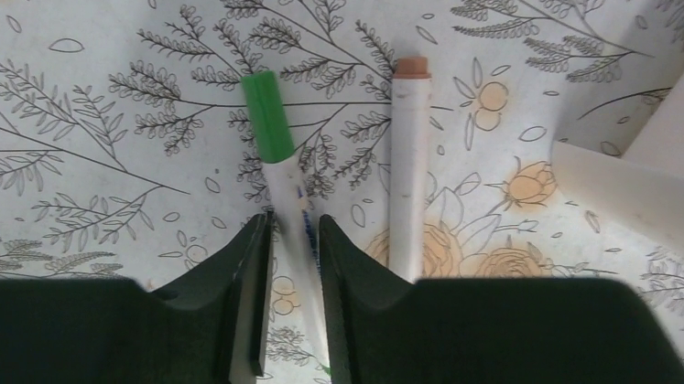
I need the width of the green-capped marker near (268, 128). [mm] Tell me briefly.
Close to 11 mm.

what depth is the green-capped marker near (268, 128) at
[mm] Tell me briefly.
Roughly 129 mm from the viewpoint.

How long is the green-capped marker near (268, 128), measured along its longest visible side? [mm] Tell me briefly.
Probably 30 mm.

The green-capped marker near (268, 128) to the brown-capped marker near (409, 174), how far? [mm] Tell me briefly.
roughly 54 mm

Estimate the distance between the camera and the brown-capped marker near (409, 174). [mm] Tell me briefly.
Looks like 143 mm.

